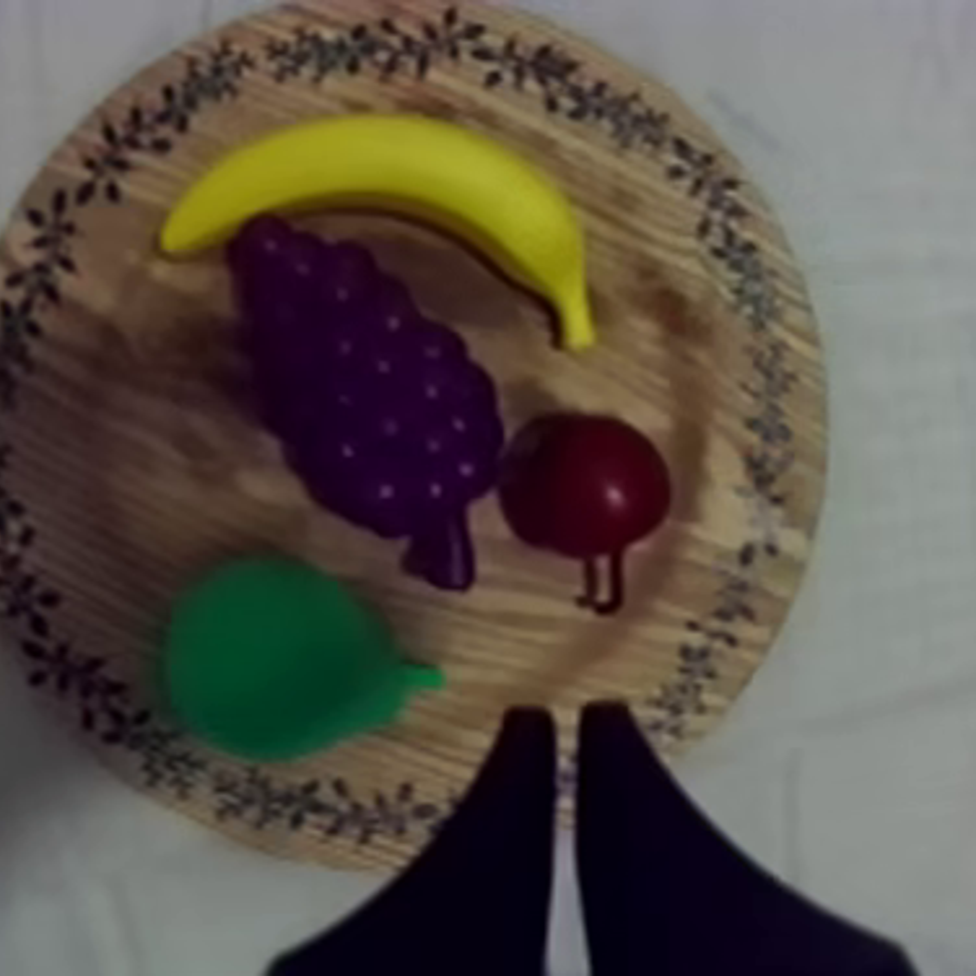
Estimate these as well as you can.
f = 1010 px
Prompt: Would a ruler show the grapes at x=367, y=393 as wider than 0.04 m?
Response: Yes

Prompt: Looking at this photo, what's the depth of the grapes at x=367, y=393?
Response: 0.307 m

